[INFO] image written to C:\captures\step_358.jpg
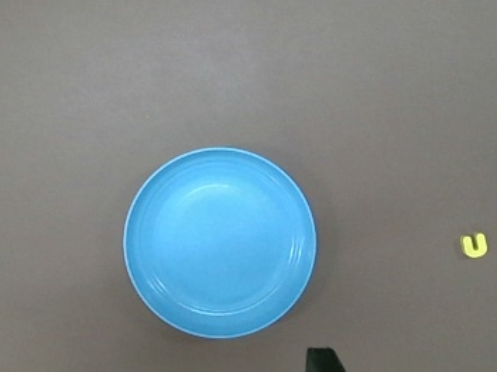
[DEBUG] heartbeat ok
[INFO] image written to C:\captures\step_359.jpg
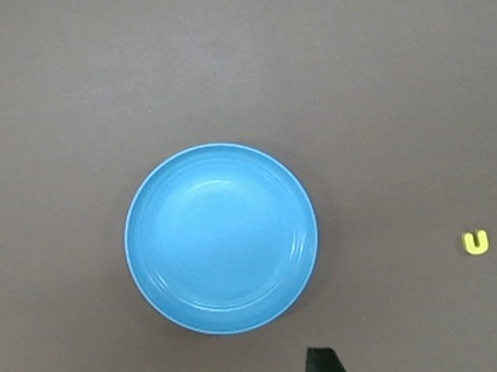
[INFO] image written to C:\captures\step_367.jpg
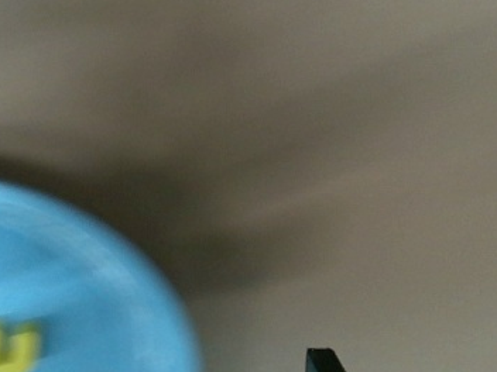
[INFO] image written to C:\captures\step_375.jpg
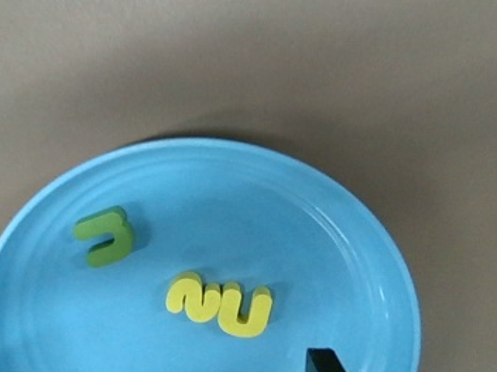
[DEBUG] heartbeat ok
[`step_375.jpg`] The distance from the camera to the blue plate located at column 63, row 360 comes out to 10.2 inches.
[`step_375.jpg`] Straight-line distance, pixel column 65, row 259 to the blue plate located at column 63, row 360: 2.1 inches.
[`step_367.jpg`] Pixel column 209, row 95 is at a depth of 7.8 inches.
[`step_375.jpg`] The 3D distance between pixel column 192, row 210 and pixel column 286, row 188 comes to 1.6 inches.
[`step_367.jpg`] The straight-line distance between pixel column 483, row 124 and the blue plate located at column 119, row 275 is 6.1 inches.
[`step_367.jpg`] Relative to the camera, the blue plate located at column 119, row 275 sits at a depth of 8.1 inches.
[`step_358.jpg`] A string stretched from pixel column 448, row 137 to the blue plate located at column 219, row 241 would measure 10.4 inches.
